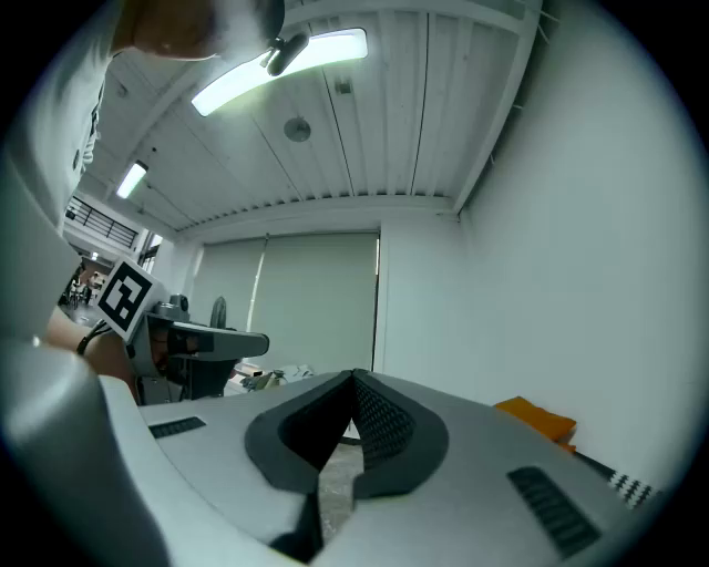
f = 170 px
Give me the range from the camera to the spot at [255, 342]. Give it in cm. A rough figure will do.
It's about 15 centimeters away.

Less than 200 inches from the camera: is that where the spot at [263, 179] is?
Yes.

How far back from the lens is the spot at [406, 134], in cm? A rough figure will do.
That's 124 centimeters.

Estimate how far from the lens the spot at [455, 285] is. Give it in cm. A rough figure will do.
It's roughly 172 centimeters from the lens.

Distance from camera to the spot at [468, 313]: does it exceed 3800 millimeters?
No.

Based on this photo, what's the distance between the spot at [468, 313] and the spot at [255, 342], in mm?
Straight line: 1995 millimeters.

